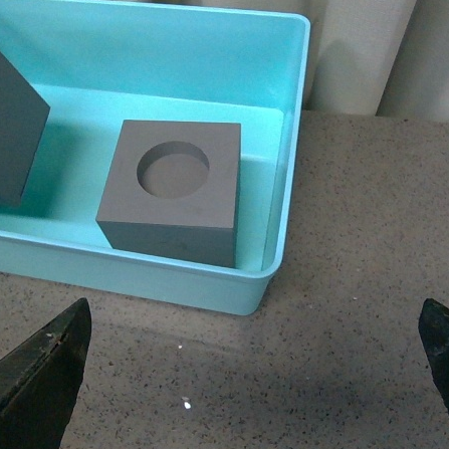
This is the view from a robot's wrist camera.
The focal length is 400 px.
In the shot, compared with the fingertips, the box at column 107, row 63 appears higher.
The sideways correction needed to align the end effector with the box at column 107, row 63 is 11.8 cm to the left.
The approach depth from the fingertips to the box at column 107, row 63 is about 35.3 cm.
